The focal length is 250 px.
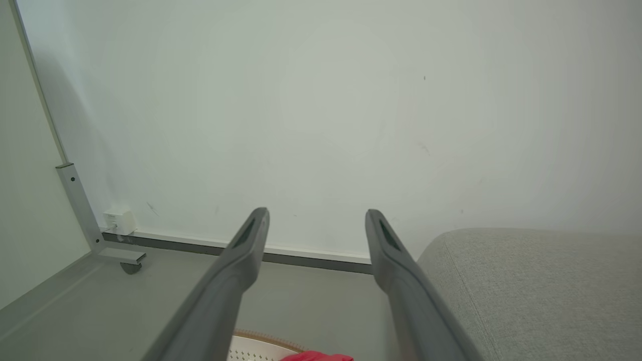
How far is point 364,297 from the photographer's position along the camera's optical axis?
710 mm

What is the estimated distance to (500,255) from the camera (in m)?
0.352

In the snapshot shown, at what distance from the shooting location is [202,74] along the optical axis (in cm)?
67.9

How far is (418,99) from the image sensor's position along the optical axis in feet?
1.969

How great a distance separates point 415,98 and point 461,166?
214 millimetres

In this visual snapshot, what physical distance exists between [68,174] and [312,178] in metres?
0.725

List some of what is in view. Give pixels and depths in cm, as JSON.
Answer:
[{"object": "seat", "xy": [542, 281], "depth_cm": 29.2}]

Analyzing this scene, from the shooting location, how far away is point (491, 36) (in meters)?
0.529

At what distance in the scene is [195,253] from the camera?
0.905 metres

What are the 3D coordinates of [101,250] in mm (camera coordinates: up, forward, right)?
(-239, 795, -751)

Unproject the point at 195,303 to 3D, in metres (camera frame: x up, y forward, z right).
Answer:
(-0.033, 0.063, -0.034)

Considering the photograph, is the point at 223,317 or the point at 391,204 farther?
the point at 391,204

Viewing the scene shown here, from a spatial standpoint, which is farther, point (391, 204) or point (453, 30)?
point (391, 204)

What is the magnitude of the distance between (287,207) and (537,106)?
2.256ft

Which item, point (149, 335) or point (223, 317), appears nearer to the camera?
point (223, 317)

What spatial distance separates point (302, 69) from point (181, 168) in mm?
500

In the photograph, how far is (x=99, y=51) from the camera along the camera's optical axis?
0.709 metres

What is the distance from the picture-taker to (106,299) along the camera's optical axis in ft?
2.276
